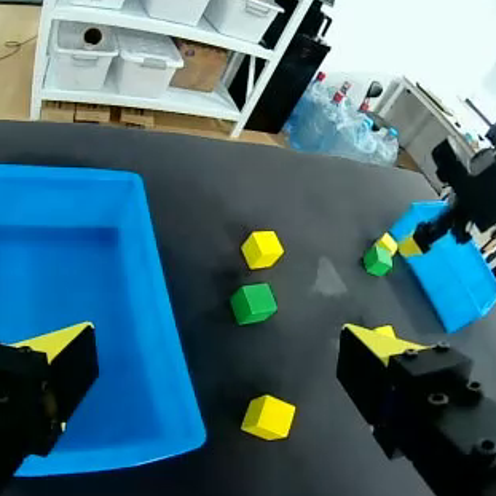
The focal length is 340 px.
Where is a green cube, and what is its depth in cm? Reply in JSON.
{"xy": [252, 302], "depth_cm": 30.4}
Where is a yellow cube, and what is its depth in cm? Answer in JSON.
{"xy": [270, 415], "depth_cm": 23.1}
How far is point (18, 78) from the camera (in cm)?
152.1
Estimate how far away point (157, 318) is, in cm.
22.4
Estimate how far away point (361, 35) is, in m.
2.07
